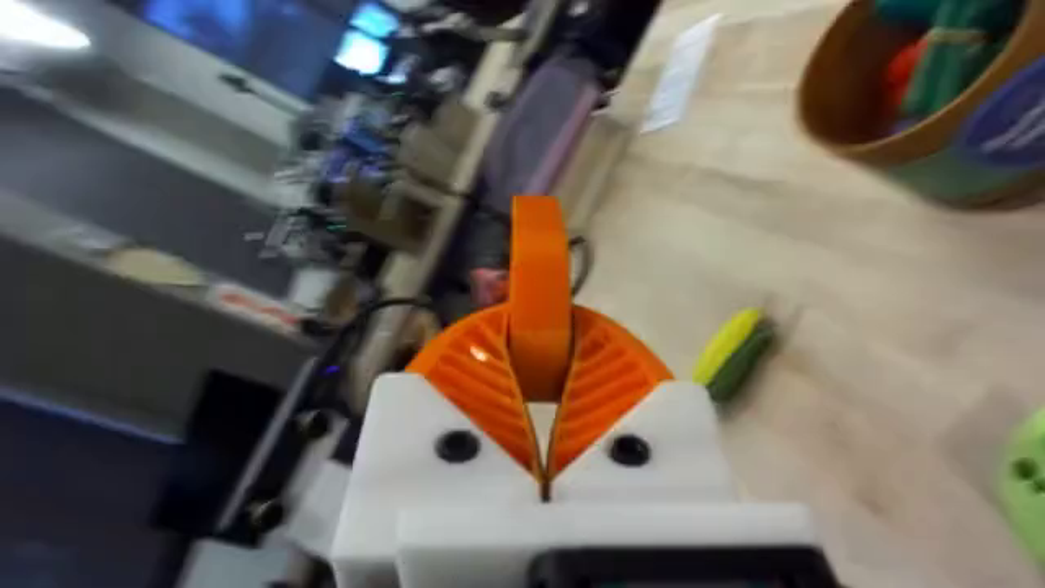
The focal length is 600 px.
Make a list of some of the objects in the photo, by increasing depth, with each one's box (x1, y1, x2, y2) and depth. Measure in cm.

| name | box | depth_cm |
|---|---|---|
| brown round container | [798, 0, 1045, 206] | 40.1 |
| white paper strip | [640, 15, 722, 132] | 79.2 |
| gray office chair | [433, 54, 603, 296] | 85.3 |
| computer monitor | [335, 2, 400, 75] | 528.0 |

